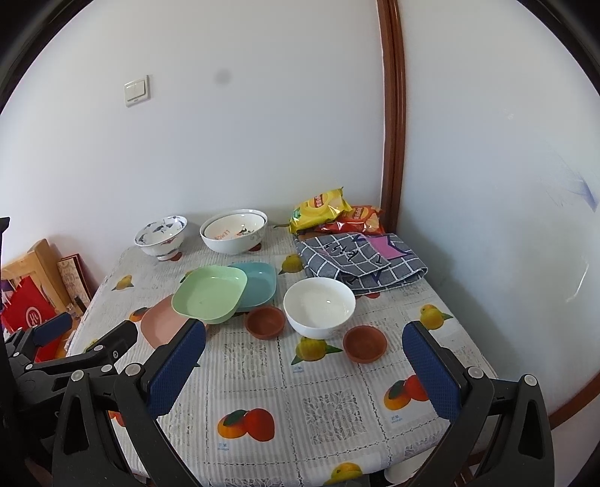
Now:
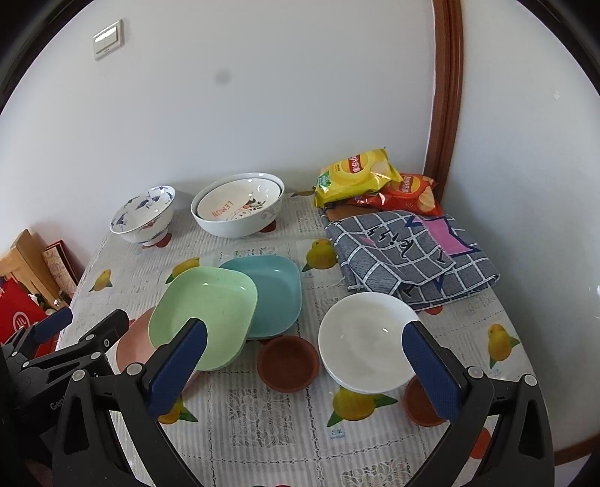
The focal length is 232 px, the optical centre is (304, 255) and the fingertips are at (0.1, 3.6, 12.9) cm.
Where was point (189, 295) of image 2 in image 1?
[200, 283]
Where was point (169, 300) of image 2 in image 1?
[186, 287]
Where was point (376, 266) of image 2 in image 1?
[324, 263]
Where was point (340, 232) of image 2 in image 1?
[304, 246]
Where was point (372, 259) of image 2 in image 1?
[323, 260]
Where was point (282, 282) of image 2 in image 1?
[264, 279]
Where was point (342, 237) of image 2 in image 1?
[305, 249]
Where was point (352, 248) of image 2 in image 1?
[311, 255]
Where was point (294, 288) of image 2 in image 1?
[272, 281]
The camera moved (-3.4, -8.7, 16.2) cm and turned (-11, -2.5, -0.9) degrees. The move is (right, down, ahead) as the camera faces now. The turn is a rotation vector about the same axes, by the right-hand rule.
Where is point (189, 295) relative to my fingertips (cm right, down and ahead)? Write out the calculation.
In image 1: (200, 283)
Lens distortion: large, but it mostly cancels out here
With the camera's turn undone = (200, 283) rotated by (11, 2.5, 0.9) degrees = (212, 237)
Shift in y = 237 - 295 = -58 px
Pixels from centre = 237 - 255 = -18 px
Depth = (focal length * move down - pixels from centre * move ahead) / shift = (232 * (-8.7) - (-18) * 16.2) / (-58) = (-2018.4 - (-291.6)) / (-58) = -1726.8 / (-58) = 29.8 cm
Right of the camera: about -16.5 cm
Down from the camera: about 5.6 cm
From the fingertips = (right, down, depth) - fingertips = (-16.5, 5.6, 29.8) - (0.1, 3.6, 12.9) = (-16.6, 2.0, 16.9) cm
Between the fingers? no
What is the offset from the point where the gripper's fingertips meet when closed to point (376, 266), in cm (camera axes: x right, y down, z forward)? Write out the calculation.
In image 1: (324, 263)
Lens distortion: small
With the camera's turn undone = (324, 263) rotated by (11, 2.5, 0.9) degrees = (335, 218)
Shift in y = 218 - 266 = -48 px
Pixels from centre = 218 - 255 = -37 px
Depth = (focal length * move down - pixels from centre * move ahead) / shift = (232 * (-8.7) - (-37) * 16.2) / (-48) = (-2018.4 - (-599.4)) / (-48) = -1419 / (-48) = 29.6 cm
Right of the camera: about 9.5 cm
Down from the camera: about 1.4 cm
From the fingertips = (right, down, depth) - fingertips = (9.5, 1.4, 29.6) - (0.1, 3.6, 12.9) = (9.4, -2.2, 16.7) cm
Between the fingers? no
